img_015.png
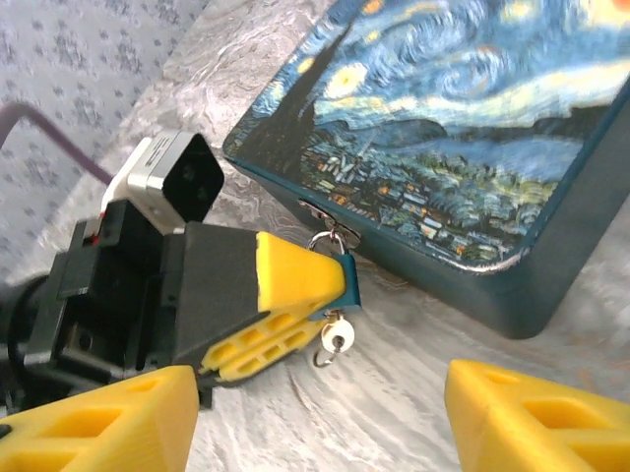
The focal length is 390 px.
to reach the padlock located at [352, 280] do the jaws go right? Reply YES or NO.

YES

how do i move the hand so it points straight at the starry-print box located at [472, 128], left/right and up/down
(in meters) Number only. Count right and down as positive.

0.051, -0.049

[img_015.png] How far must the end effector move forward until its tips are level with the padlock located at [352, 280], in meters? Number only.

0.066

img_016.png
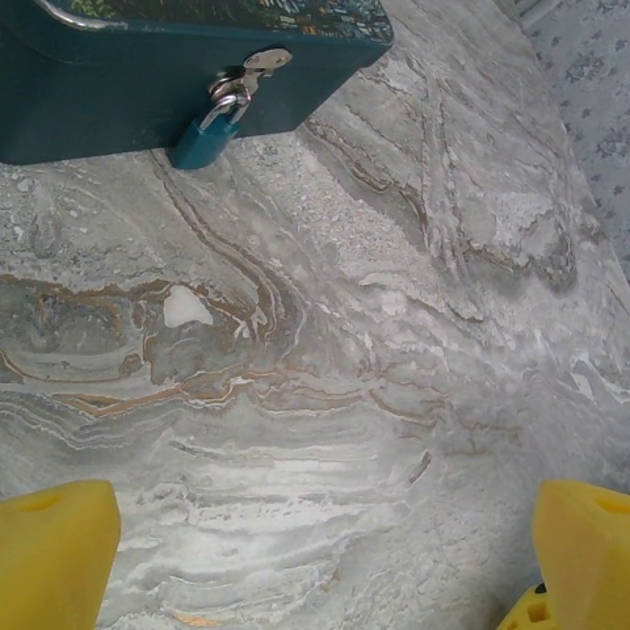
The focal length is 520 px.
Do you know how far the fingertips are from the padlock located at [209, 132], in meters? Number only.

0.165

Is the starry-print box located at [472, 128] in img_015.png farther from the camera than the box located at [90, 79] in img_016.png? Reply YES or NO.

NO

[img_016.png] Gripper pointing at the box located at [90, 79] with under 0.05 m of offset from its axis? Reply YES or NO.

NO

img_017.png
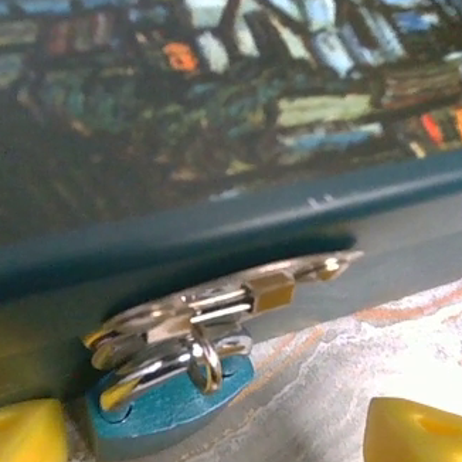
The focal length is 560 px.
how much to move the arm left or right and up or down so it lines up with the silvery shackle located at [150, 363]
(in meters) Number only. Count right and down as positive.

-0.008, -0.021

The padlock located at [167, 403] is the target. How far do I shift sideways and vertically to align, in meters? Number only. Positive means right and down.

-0.006, -0.010

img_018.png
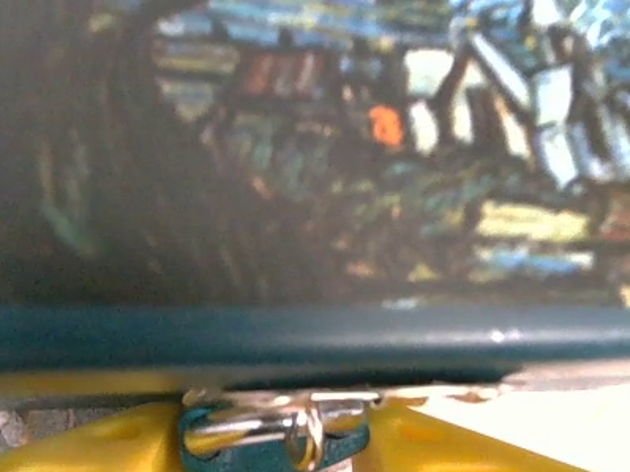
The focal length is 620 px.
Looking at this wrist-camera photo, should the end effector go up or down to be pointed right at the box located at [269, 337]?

up

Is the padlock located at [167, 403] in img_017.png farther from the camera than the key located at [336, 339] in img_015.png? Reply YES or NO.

NO

